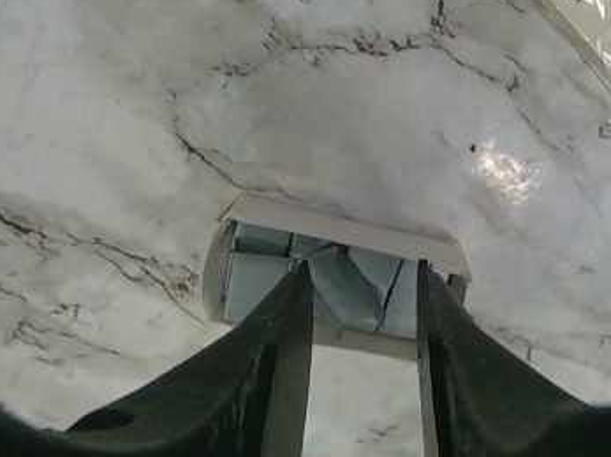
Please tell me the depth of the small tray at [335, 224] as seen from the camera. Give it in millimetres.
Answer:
161
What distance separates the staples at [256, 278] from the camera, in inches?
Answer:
6.5
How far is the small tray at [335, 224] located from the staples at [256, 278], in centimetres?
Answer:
2.2
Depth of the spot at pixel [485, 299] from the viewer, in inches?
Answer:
6.8
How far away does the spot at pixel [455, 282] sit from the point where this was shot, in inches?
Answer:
6.4
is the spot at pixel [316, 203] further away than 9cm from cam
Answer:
yes
